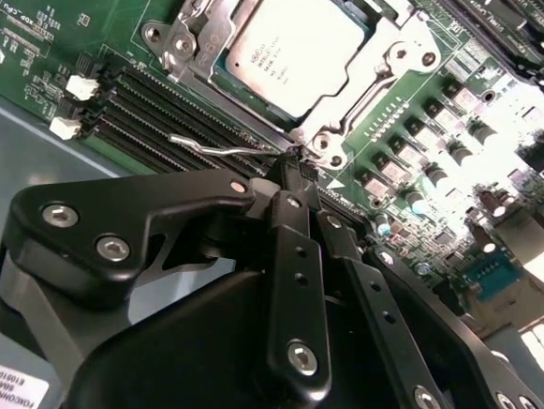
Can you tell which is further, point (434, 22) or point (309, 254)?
point (434, 22)

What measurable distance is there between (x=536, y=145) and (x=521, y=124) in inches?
0.56

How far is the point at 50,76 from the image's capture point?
154 millimetres

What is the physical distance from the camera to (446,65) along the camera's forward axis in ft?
0.486

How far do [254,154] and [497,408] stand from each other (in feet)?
0.410

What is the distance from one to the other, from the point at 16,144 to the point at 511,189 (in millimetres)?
232

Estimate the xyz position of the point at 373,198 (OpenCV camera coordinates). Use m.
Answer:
(0.050, -0.003, 0.183)

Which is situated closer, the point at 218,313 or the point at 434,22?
the point at 218,313

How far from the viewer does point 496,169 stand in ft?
0.568

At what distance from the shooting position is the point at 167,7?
0.455 ft

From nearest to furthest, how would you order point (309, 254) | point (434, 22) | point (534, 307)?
point (309, 254)
point (434, 22)
point (534, 307)

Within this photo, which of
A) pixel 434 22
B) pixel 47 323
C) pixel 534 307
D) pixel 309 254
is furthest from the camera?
pixel 534 307

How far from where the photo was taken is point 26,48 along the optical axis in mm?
148

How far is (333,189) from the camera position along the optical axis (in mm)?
181

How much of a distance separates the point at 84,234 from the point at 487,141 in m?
0.158

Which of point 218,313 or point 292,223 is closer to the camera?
point 218,313

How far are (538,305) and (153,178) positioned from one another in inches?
7.35

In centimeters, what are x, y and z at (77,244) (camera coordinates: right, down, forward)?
(-3.6, 0.7, 6.8)

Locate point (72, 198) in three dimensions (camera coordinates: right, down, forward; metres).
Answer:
(-0.042, -0.001, 0.077)

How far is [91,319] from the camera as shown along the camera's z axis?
6.7cm

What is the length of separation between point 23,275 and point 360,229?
0.489 feet

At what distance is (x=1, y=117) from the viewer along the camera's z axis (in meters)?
0.156

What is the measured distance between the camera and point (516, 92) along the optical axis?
153 mm
